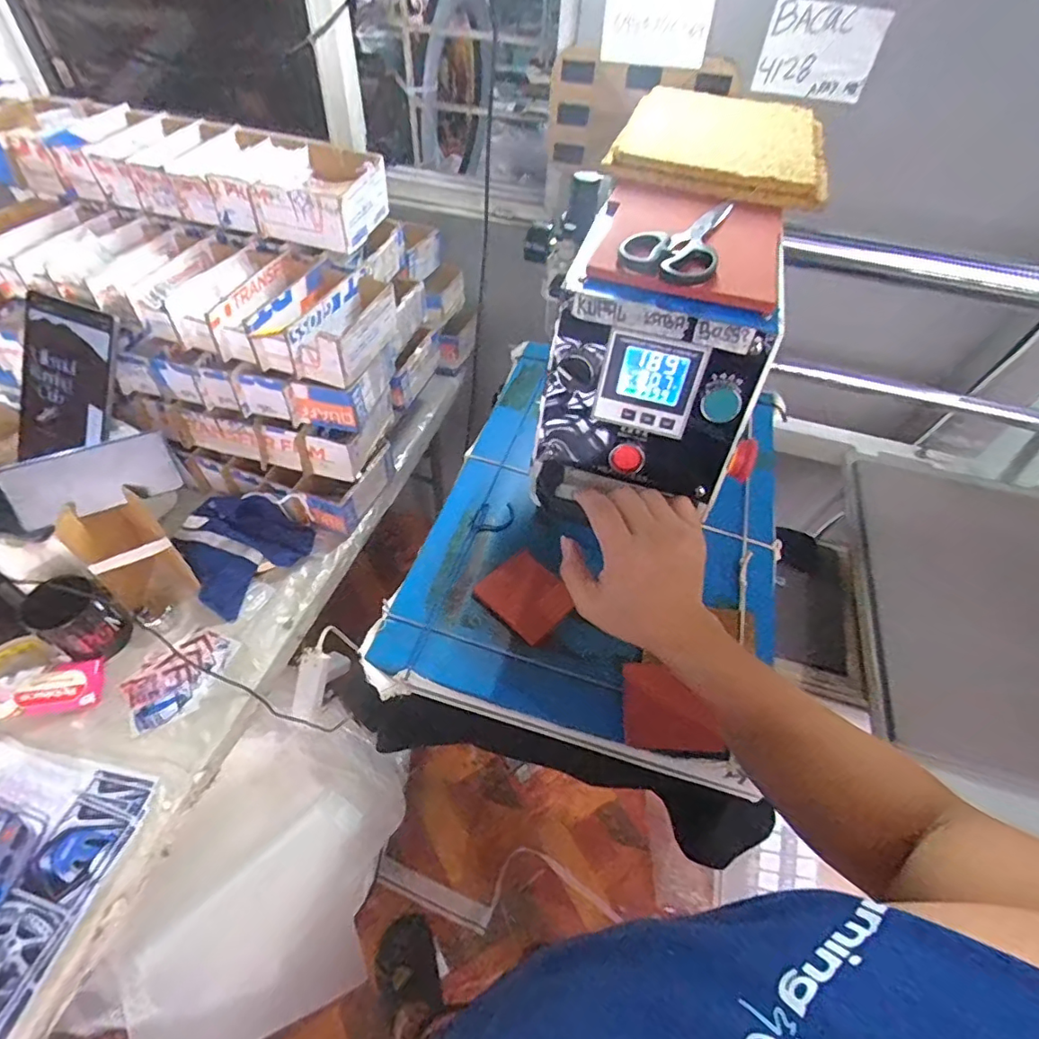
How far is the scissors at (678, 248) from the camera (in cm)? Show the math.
Opposite edges: (617, 249), (732, 210)
Physical span across the view ~ 9.6 cm
Span in the image = sqrt((732 - 617)**2 + (249 - 210)**2) = 121 px
Focal length ~ 540 px
Distance from the camera = focal length * physical span / span in the image = 540 * 9.6 / 121 = 42.8 cm
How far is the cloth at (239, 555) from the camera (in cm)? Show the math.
Opposite edges: (206, 607), (307, 520)
Physical span across the view ~ 19.6 cm
Span in the image = sqrt((307 - 206)**2 + (607 - 520)**2) = 133 px
Distance from the camera = focal length * physical span / span in the image = 540 * 19.6 / 133 = 79.6 cm
